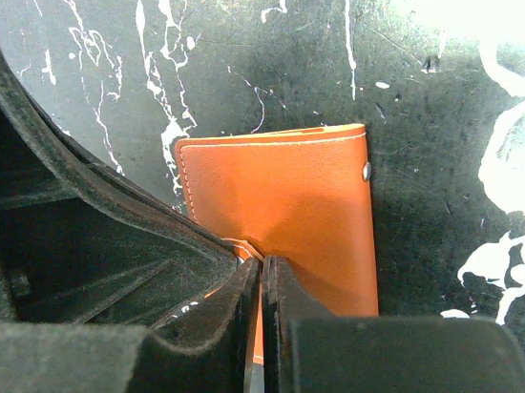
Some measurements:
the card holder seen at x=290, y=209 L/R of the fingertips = right
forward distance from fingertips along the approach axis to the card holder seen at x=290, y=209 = 0.4 in
